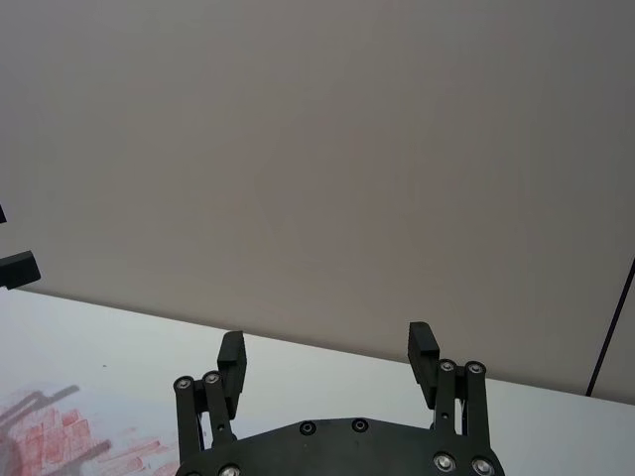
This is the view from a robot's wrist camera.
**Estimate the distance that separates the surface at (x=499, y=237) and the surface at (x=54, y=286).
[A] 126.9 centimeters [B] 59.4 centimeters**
B

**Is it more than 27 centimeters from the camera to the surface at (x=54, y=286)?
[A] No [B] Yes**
B

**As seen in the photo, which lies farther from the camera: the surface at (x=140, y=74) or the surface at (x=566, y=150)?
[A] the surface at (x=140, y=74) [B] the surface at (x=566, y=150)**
A

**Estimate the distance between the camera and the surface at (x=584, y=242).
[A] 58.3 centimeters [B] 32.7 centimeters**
B

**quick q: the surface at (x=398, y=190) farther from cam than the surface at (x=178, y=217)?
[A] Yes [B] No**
B

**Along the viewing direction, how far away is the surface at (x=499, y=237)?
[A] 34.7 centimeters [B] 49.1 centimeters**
A

